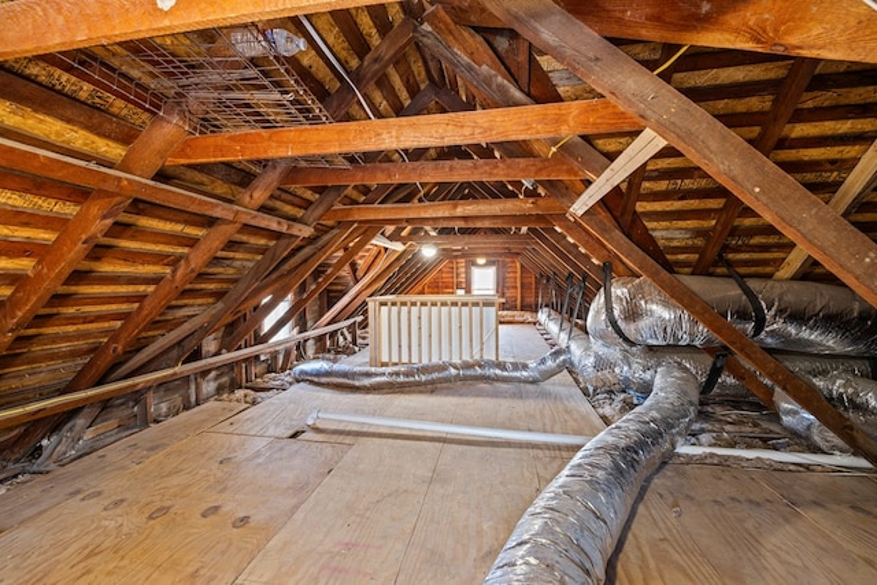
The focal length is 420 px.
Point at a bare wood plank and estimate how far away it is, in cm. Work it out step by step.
Location: (411, 133)
Edges: (173, 154), (641, 125)
Size in the image = √((641 − 173)² + (154 − 125)²) = 469 px
Physical size ≈ 240.5 cm
Depth = focal length × physical size ÷ size in the image = 420 × 240.5 ÷ 469 = 215.4 cm
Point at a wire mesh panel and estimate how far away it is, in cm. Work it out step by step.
Location: (213, 80)
Edges: (59, 55), (328, 113)
Size in the image = √((328 − 59)² + (113 − 55)²) = 275 px
Physical size ≈ 130.0 cm
Depth = focal length × physical size ÷ size in the image = 420 × 130.0 ÷ 275 = 198.5 cm
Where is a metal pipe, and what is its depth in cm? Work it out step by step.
Location: (450, 429)
Edges: (310, 415), (587, 440)
Size in the image = √((587 − 310)² + (440 − 415)²) = 278 px
Physical size ≈ 182.4 cm
Depth = focal length × physical size ÷ size in the image = 420 × 182.4 ÷ 278 = 275.6 cm
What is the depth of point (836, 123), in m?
2.080
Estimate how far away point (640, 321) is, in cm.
318.1
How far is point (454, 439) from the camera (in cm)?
280.1
